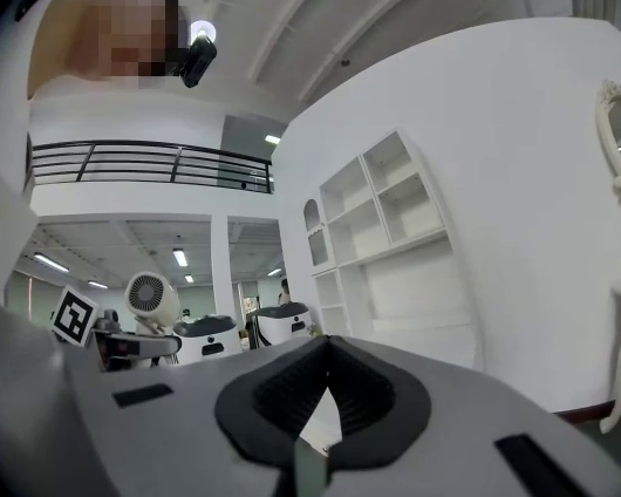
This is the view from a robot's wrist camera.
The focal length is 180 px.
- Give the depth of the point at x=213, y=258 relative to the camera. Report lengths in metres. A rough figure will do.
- 2.11 m
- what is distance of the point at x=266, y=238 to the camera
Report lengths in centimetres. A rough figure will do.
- 363 cm
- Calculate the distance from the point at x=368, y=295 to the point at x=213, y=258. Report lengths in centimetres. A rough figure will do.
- 187 cm
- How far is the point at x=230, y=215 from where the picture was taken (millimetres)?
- 2375 mm
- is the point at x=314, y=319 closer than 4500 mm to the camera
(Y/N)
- Y
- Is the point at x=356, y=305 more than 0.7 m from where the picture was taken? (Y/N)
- Y
